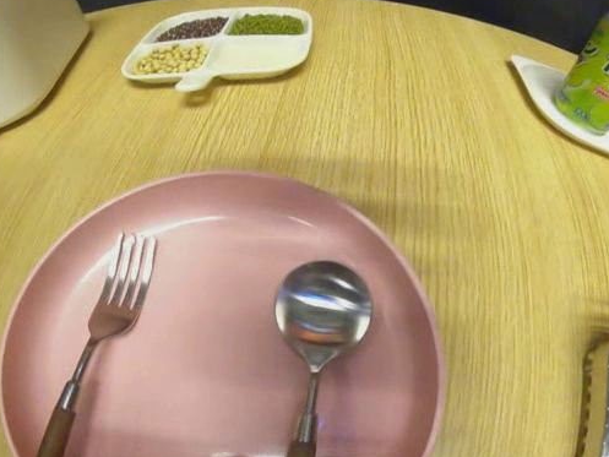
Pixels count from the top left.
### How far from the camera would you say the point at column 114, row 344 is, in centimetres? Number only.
17.4

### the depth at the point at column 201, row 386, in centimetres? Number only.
16.6

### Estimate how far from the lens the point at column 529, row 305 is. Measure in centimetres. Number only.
19.9

